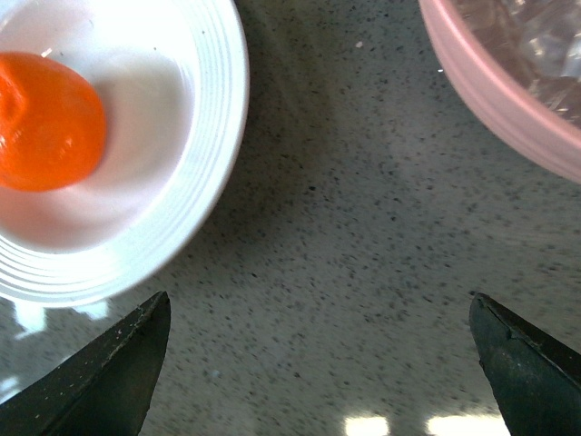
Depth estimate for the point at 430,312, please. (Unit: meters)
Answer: Somewhere near 0.178 meters.
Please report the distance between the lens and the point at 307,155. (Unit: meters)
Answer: I'd estimate 0.197 meters.
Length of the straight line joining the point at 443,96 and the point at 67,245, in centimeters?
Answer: It comes to 21.6 centimeters.
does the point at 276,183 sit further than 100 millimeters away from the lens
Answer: Yes
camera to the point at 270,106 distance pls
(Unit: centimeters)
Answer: 20.3 centimeters, roughly.
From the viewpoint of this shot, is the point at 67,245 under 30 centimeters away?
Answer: Yes
